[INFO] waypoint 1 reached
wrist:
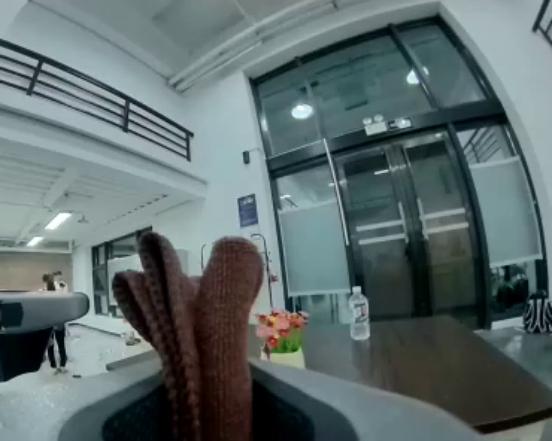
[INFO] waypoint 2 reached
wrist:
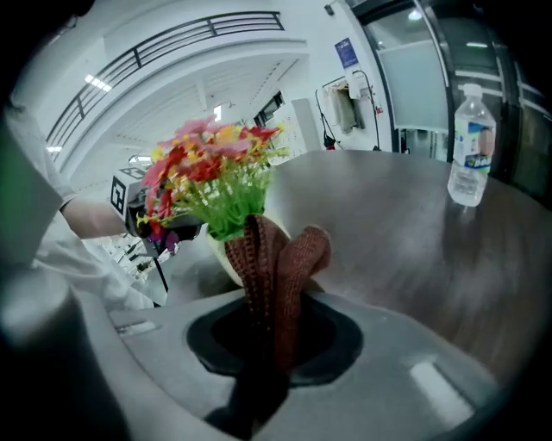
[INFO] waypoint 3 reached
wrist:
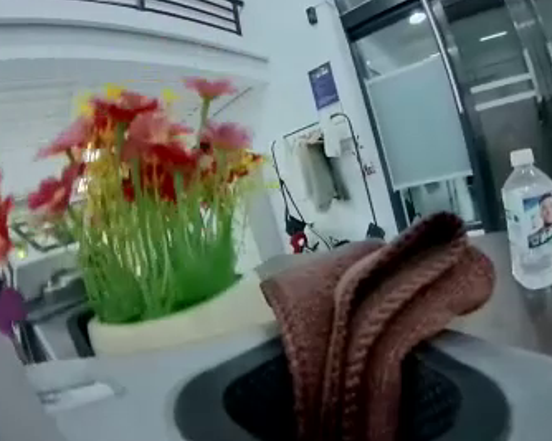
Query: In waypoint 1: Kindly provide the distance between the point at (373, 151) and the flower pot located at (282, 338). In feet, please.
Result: about 10.1 ft
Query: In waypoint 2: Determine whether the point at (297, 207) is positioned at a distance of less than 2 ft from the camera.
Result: yep
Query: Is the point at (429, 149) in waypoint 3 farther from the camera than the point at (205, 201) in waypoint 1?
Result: nope
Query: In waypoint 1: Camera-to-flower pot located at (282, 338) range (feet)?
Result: about 1.8 ft
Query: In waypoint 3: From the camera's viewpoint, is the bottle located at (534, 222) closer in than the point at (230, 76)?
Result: yep
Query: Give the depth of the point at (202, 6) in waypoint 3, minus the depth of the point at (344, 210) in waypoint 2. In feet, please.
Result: 7.4 ft
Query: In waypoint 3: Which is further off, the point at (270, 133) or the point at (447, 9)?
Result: the point at (270, 133)
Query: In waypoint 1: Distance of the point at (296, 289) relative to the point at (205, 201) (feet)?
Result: about 6.5 ft
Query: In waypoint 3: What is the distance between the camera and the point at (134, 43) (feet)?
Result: about 6.0 ft
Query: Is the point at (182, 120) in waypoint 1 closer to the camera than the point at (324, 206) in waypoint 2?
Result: nope
